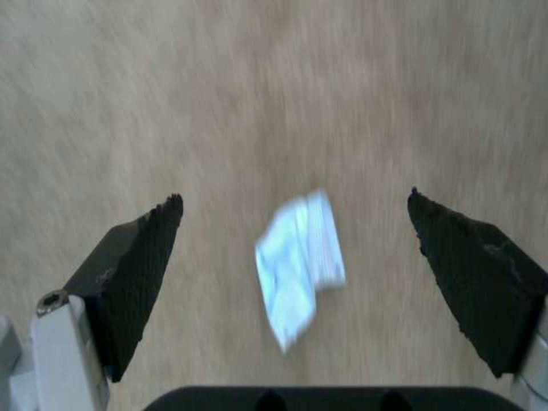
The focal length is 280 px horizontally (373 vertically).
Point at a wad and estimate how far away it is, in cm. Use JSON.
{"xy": [299, 262], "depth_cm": 28.0}
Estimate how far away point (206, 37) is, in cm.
35.9
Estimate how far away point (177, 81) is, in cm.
34.6
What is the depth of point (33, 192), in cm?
32.1
